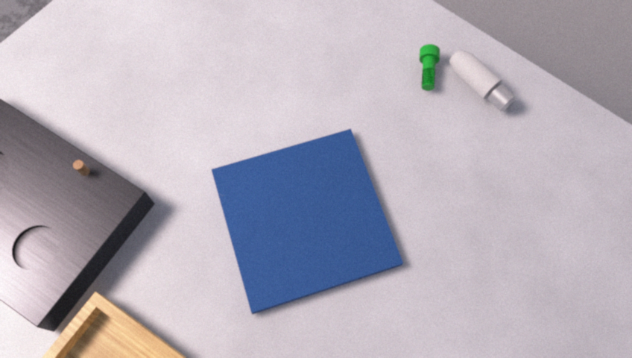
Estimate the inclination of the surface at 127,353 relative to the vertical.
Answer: Approximately 90 deg.
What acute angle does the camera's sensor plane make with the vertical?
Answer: Approximately 68 deg.
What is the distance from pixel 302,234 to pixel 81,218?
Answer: Approximately 11 centimeters.
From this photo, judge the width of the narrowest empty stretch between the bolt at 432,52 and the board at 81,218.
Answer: Approximately 17 centimeters.
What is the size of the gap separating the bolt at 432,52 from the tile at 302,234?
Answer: Approximately 5 centimeters.
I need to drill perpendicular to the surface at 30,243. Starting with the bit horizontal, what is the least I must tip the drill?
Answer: Approximately 90 deg.
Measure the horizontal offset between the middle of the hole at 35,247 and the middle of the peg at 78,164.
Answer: Approximately 5 centimeters.
